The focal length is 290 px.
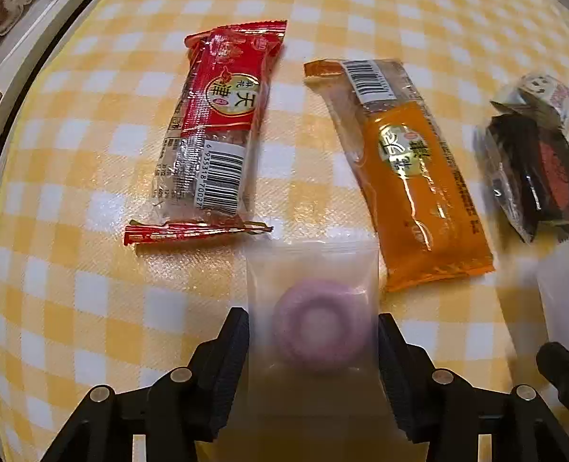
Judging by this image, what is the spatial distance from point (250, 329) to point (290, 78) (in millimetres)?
128

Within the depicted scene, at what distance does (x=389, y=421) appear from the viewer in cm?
10.7

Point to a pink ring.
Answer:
(317, 326)

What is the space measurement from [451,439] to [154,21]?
0.258 m

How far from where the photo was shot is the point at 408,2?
172 mm

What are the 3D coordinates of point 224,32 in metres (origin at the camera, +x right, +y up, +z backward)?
(-0.032, 0.099, -0.124)

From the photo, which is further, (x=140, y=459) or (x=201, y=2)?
(x=201, y=2)

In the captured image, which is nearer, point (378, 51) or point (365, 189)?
point (365, 189)

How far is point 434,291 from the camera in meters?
0.122

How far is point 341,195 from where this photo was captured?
134 mm

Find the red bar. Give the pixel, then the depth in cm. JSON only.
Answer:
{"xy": [220, 136], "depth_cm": 11.1}

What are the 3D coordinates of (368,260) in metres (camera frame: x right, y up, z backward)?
(0.033, -0.011, -0.114)

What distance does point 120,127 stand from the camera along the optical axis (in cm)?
13.6

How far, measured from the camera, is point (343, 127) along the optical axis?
13.6 cm

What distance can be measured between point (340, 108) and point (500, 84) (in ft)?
0.444

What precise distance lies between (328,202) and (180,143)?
69mm

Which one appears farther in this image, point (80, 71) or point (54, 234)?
point (80, 71)

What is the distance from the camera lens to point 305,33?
0.158m

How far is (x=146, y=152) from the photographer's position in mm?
134
